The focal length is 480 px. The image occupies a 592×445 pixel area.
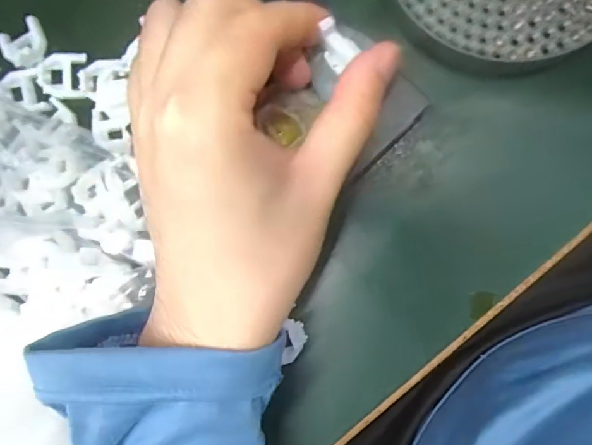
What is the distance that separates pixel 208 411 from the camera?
167 millimetres

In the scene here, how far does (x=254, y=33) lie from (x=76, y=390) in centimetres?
13.4

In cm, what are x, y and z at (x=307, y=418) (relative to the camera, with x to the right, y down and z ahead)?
(0.6, 9.7, 23.7)

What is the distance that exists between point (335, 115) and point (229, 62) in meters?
0.044

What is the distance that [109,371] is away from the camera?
166mm

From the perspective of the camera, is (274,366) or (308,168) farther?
(274,366)

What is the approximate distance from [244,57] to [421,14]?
4.20 inches

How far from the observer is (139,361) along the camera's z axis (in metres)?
0.166

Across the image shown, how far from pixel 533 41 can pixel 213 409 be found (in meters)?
0.199

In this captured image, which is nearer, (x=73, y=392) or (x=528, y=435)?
(x=73, y=392)

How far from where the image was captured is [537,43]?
206 mm

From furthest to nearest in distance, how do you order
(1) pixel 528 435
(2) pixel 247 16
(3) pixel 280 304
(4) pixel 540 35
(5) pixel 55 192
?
(1) pixel 528 435 > (5) pixel 55 192 > (4) pixel 540 35 > (3) pixel 280 304 > (2) pixel 247 16

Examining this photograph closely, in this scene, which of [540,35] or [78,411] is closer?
[78,411]

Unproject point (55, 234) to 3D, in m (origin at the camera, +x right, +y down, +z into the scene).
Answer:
(-0.120, 0.006, 0.240)

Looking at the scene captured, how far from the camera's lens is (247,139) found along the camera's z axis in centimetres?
14.4

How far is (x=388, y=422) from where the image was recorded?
1.281 feet

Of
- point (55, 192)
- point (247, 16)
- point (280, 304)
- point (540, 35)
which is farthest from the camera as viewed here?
point (55, 192)

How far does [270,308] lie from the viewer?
168mm

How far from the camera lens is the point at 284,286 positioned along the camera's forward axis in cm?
16.9

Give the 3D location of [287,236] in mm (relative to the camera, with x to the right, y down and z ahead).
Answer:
(-3, 5, 160)

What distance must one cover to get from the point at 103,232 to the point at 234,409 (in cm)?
11.5

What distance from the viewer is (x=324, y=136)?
0.164 m

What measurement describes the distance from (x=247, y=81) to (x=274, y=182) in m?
0.032
